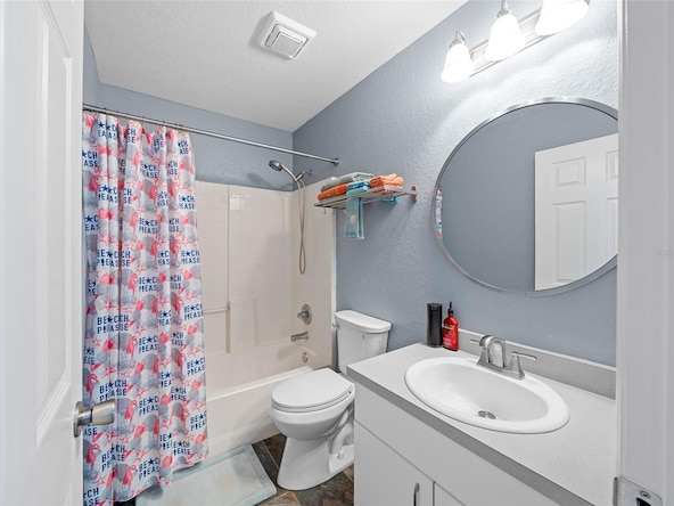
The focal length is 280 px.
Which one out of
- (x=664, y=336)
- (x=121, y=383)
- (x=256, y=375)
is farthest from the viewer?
(x=256, y=375)

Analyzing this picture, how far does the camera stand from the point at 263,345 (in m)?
2.41

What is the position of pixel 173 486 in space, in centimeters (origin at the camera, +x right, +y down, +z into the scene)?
(-85, 121, 145)

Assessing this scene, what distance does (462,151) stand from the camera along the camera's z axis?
130 centimetres

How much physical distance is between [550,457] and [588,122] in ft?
3.39

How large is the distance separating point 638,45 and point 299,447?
180 cm

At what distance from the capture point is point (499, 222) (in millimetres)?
1194

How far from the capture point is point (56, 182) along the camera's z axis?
1.59 ft

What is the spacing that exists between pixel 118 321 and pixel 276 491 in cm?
115

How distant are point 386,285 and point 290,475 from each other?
3.71ft

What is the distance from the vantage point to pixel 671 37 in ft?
0.98

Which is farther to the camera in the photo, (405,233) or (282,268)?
(282,268)

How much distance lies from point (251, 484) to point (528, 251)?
5.74ft

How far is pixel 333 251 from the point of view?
6.79 ft

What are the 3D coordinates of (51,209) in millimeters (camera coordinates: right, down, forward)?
(-480, -74, 465)

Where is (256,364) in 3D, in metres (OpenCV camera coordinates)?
(-0.68, 0.94, 2.36)

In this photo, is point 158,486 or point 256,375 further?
point 256,375

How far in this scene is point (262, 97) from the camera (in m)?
2.04

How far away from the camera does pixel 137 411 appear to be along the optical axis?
4.51 feet

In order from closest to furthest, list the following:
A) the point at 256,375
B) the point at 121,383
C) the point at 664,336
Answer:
the point at 664,336 → the point at 121,383 → the point at 256,375

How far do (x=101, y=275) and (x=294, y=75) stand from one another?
1566 millimetres

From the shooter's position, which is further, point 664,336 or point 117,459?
point 117,459

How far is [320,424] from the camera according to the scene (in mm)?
1368
